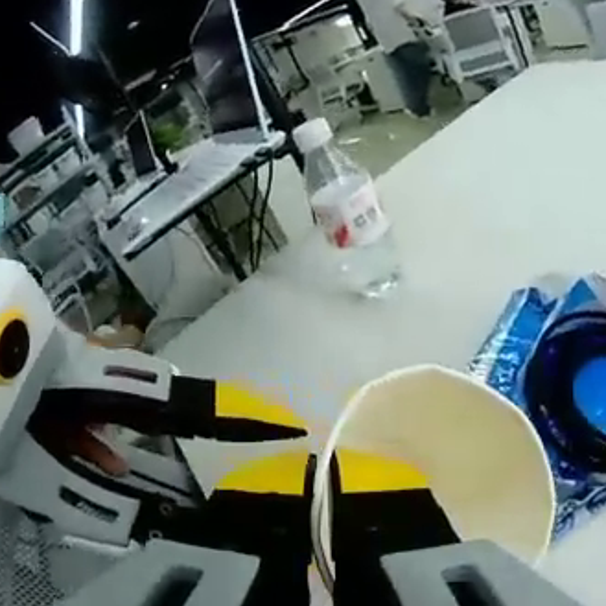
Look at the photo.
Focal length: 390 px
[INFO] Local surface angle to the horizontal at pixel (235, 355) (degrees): 0 deg
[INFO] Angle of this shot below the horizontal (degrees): 31 deg
